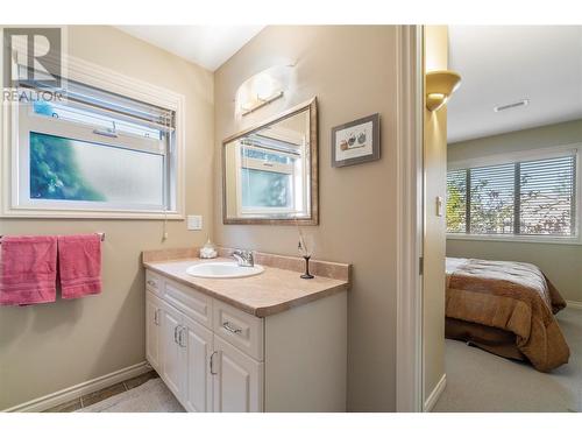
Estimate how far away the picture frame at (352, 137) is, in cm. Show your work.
Edge pixels: (378, 114), (332, 166)
Real span ≈ 34.8 cm
Span in pixels = sqrt((378 - 332)^2 + (166 - 114)^2) = 69 px
Focal length ≈ 250 px
Distance = focal length * real span / span in pixels = 250 * 34.8 / 69 = 126.1 cm
